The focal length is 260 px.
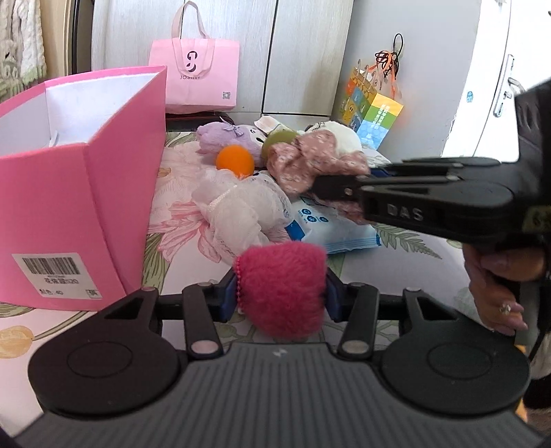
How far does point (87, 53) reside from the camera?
672 millimetres

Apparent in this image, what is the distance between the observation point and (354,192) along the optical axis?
0.165 meters

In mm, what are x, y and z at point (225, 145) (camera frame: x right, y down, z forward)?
(-59, -74, 275)

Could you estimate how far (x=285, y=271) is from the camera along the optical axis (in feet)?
0.415

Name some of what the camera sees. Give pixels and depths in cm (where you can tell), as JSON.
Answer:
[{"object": "fuzzy magenta pom-pom", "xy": [282, 293], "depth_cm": 12.1}, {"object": "lilac plush", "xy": [224, 138], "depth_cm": 27.7}, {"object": "open pink box", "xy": [69, 193], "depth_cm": 7.9}, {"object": "orange ball", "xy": [235, 161], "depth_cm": 25.2}, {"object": "white mesh puff", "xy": [238, 210]}]

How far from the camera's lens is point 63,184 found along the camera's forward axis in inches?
2.98

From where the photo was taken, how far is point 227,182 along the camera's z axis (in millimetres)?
193

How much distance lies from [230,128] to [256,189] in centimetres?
13.3

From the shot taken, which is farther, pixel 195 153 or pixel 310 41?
pixel 310 41

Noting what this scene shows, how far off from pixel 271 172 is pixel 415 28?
822 millimetres

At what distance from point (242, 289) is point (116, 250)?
0.069 metres

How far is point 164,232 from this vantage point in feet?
0.650

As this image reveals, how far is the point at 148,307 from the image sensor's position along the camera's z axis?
7.9 cm

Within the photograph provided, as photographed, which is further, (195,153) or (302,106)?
(302,106)

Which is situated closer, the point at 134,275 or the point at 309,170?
the point at 134,275

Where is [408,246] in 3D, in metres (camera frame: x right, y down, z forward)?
(0.129, 0.033, 0.231)

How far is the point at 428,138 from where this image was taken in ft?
2.088

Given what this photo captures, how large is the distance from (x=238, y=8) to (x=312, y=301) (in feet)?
3.329
